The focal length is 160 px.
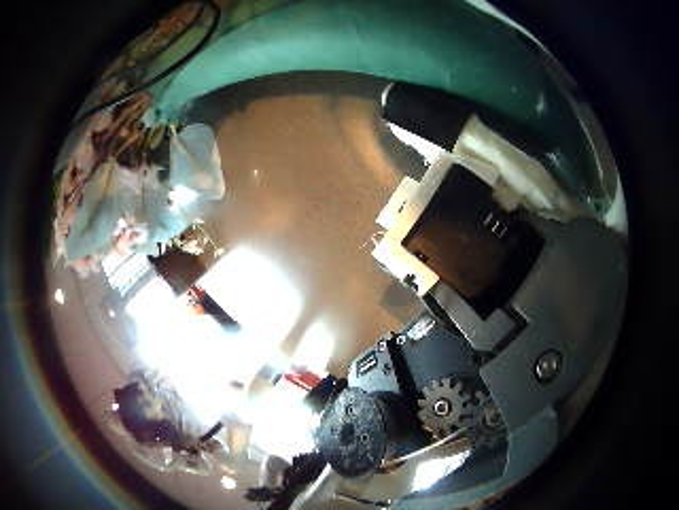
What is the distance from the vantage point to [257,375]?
39.6 centimetres

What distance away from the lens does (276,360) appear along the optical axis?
0.445 meters

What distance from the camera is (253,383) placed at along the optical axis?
0.368 m
